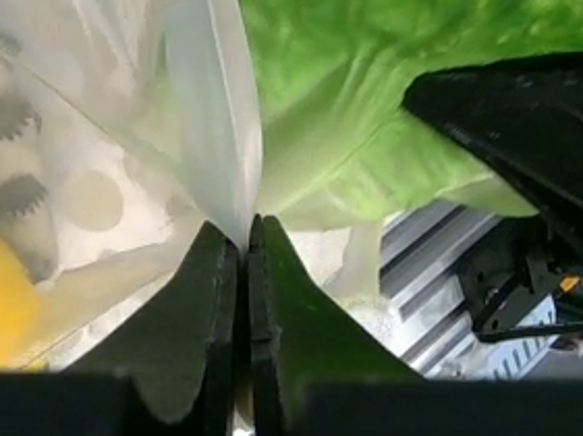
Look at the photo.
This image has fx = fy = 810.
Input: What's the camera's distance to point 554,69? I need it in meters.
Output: 0.187
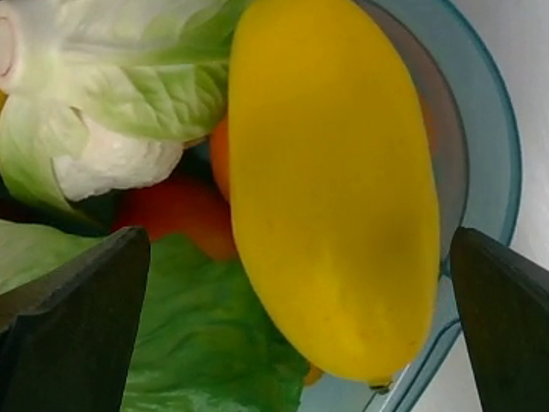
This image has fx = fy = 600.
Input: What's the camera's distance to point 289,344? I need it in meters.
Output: 0.194
